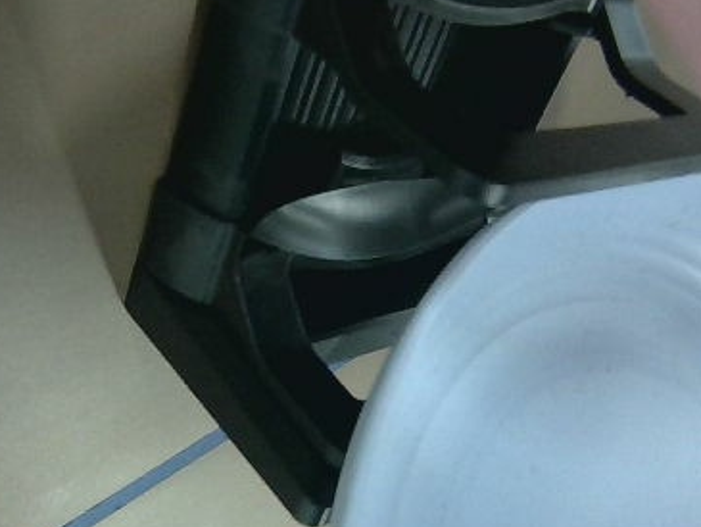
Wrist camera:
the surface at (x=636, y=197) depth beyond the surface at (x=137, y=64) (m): 0.036
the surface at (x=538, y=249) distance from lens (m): 0.202
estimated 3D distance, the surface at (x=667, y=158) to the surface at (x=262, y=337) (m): 0.087
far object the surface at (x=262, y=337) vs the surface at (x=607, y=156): surface at (x=262, y=337)
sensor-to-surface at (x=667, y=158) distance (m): 0.172
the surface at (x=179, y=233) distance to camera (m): 0.197
